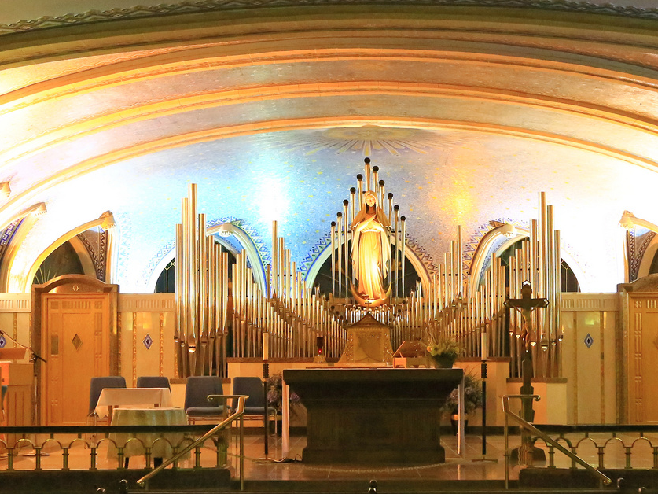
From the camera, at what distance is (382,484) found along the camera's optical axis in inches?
330

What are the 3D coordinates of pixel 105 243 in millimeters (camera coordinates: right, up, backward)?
(-3304, 47, -18186)

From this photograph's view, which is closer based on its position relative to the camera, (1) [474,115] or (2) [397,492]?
(2) [397,492]

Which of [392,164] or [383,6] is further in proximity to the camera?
[392,164]

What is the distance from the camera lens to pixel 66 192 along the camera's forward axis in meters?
16.3

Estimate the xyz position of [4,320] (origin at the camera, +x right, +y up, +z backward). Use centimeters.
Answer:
(-443, -101, -1677)

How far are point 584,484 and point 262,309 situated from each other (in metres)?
6.86

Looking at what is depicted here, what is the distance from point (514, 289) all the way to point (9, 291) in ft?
24.1

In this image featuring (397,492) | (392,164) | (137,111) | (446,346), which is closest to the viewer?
(397,492)

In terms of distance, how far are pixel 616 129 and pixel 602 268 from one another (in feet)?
14.6

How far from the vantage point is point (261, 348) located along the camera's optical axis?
581 inches

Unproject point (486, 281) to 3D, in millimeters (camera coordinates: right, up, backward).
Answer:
(2092, -455, -16118)

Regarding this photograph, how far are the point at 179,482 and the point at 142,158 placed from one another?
7.70 m

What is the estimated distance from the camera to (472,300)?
14860 mm

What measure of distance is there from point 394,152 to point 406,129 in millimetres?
948

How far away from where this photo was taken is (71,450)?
12279mm

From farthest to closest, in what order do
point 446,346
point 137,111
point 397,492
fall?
1. point 137,111
2. point 446,346
3. point 397,492

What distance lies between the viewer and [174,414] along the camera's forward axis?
1101cm

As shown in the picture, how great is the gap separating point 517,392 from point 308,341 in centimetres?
259

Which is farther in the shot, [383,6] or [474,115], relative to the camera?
[474,115]

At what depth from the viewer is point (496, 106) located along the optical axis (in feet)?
45.2

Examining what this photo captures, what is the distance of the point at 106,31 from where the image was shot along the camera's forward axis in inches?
355

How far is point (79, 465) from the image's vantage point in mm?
10822
